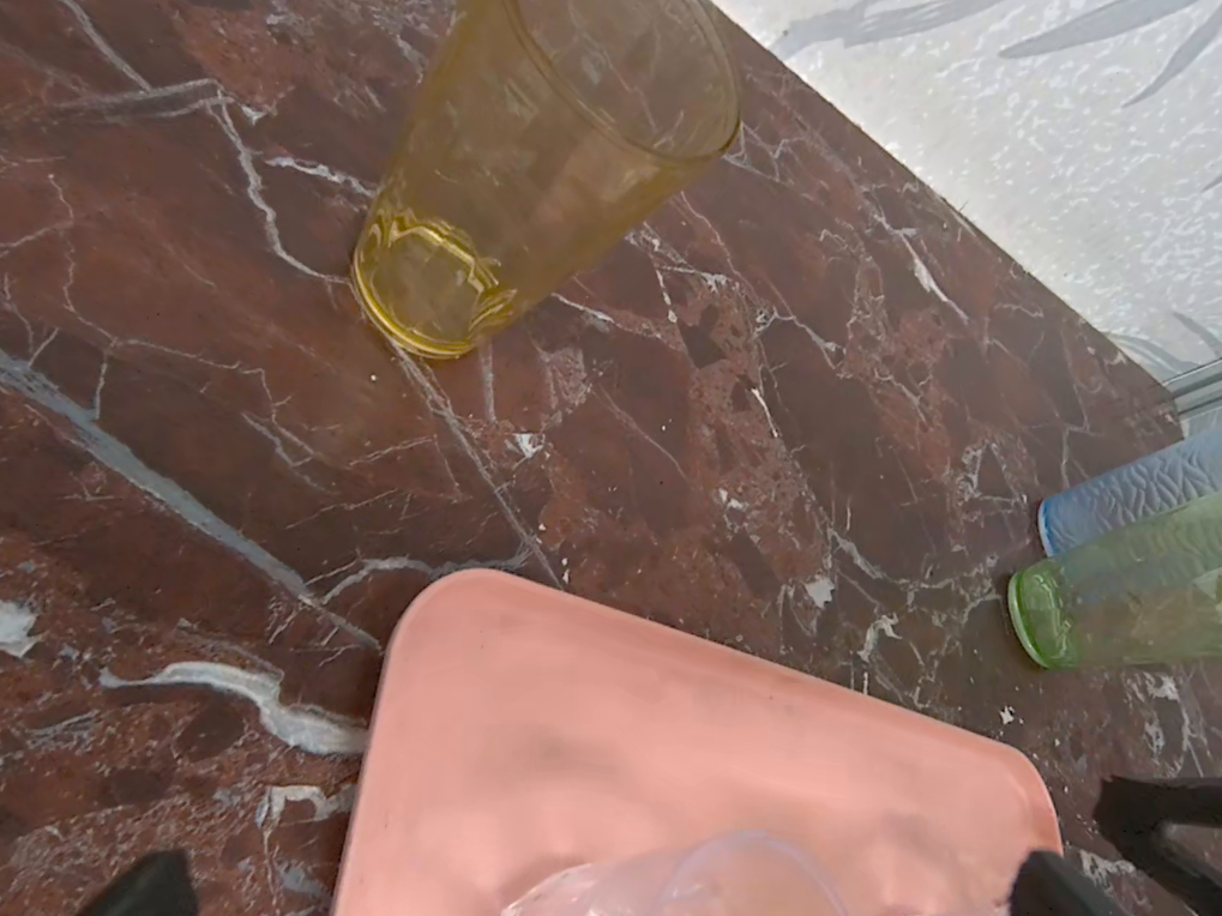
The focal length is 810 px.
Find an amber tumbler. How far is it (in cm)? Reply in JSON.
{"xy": [579, 108], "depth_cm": 20.5}
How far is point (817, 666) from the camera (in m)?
0.387
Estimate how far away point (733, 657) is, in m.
0.338
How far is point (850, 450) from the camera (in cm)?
46.5
